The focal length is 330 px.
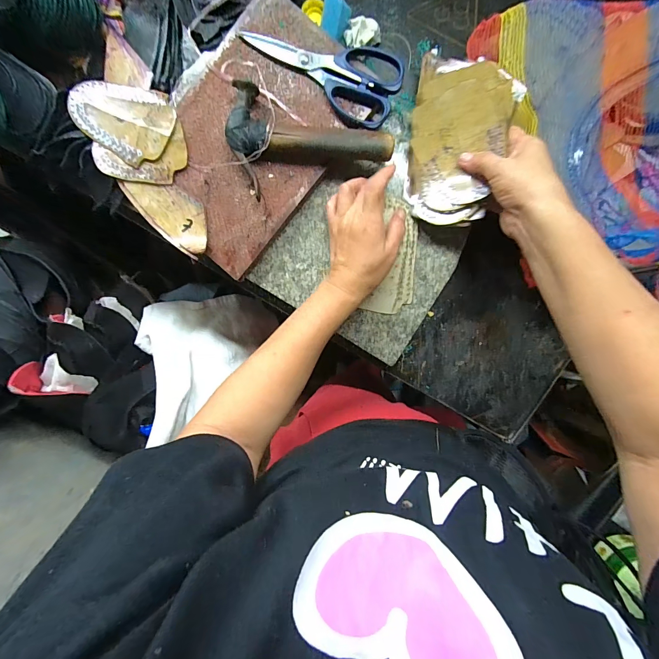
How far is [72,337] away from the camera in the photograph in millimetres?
563

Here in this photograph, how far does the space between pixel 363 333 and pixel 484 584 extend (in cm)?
27.4

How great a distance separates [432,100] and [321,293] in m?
0.243

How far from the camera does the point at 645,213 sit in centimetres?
35.6

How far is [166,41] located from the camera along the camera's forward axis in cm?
40.3

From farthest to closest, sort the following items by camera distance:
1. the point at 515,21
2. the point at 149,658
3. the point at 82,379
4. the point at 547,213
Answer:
the point at 82,379, the point at 515,21, the point at 547,213, the point at 149,658

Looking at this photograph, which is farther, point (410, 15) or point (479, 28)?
point (410, 15)

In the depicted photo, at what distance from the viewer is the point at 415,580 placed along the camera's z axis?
0.199 meters

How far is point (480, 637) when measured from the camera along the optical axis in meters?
0.173

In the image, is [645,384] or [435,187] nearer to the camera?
[645,384]

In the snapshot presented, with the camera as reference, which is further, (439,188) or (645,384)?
(439,188)

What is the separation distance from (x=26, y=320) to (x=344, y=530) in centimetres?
75.9

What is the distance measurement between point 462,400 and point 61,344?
2.112 ft

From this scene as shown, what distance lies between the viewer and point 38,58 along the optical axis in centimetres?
36.9

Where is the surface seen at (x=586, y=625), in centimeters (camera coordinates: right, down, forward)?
(13.8, 15.8, 17.7)

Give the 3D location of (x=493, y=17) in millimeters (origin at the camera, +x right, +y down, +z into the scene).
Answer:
(179, -341, 361)

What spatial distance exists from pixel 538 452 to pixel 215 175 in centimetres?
103.9

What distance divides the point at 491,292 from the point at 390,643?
0.380 meters

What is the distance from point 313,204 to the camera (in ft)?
1.348

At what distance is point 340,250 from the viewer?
1.225 ft

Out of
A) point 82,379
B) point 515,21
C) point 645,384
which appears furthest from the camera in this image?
point 82,379

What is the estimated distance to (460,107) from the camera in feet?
1.146

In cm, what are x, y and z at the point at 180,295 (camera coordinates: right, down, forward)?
(-29.2, -6.6, 64.5)
